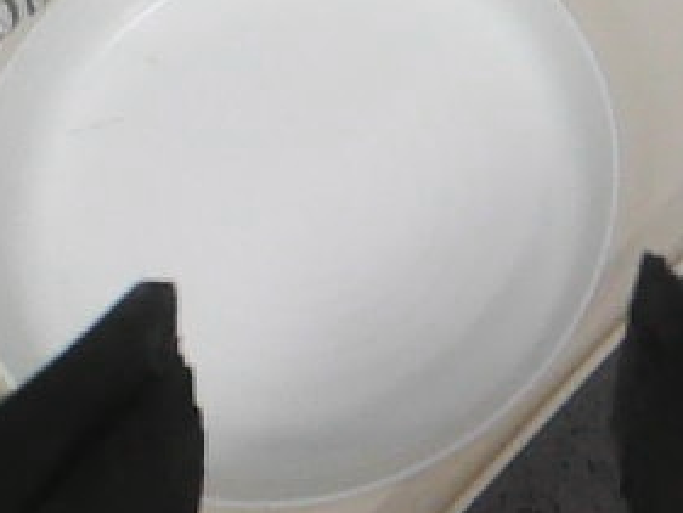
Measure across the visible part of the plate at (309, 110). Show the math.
Actual span: about 17.8 cm
Edges: (38, 26), (554, 346)
Span in the image = sqrt((554 - 38)^2 + (346 - 26)^2) = 607 px
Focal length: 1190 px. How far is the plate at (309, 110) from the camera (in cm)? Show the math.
Depth = focal length * actual span / span in the image = 1190 * 17.8 / 607 = 34.9 cm
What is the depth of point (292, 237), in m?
0.341
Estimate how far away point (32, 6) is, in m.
0.385
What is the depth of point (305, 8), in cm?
37.1
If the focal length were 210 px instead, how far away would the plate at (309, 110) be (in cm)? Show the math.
Depth = focal length * actual span / span in the image = 210 * 17.8 / 607 = 6.2 cm
